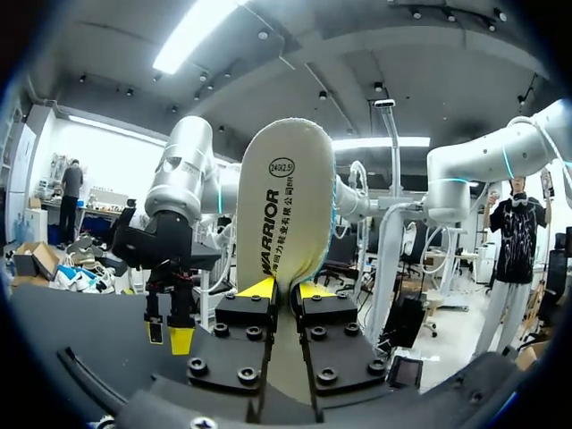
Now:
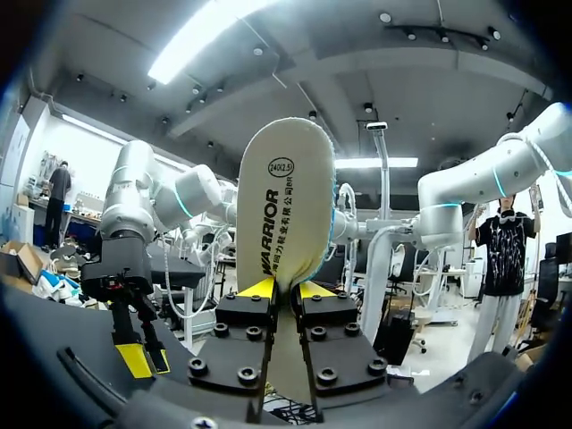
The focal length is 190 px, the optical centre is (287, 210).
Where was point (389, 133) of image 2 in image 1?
[399, 112]
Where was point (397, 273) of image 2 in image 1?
[408, 252]
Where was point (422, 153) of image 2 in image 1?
[435, 133]
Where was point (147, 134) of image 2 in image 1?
[157, 124]
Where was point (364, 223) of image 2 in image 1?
[375, 201]
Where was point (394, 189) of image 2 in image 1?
[406, 169]
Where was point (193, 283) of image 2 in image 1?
[209, 266]
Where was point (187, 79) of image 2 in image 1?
[193, 67]
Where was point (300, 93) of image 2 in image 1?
[309, 74]
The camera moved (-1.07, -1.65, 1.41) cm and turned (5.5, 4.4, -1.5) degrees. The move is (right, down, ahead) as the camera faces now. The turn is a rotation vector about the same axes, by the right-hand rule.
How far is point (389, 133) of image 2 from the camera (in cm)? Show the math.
Match in image 1: (399, 112)
Lens distortion: too large to triangulate
Depth by eye ≈ 297.5 cm
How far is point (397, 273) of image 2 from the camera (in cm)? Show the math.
Match in image 1: (408, 252)
Lens distortion: too large to triangulate
Depth by eye ≈ 79.1 cm
